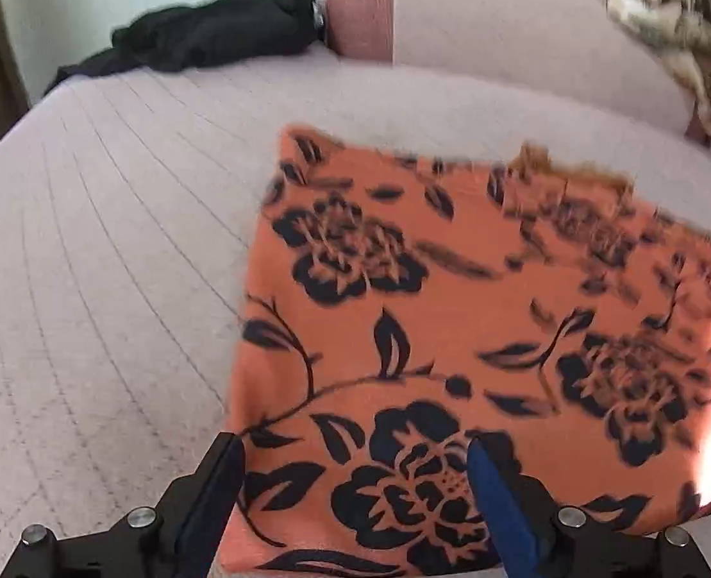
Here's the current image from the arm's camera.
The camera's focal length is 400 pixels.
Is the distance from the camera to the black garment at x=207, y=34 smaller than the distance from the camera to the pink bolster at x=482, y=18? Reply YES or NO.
YES
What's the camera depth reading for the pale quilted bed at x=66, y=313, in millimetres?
194
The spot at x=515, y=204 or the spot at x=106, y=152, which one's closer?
spot at x=515, y=204
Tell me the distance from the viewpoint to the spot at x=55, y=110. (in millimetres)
417
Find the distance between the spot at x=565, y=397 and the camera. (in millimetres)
151
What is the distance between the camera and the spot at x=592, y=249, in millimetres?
225
